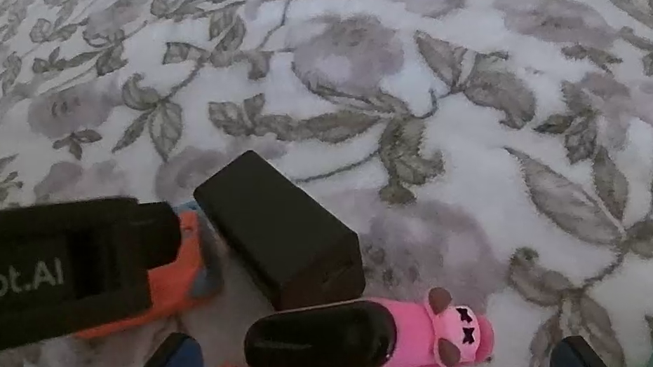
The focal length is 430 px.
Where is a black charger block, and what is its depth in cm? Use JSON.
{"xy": [300, 254], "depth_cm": 11.3}
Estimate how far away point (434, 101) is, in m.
0.188
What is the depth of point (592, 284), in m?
0.144
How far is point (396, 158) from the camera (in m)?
0.175
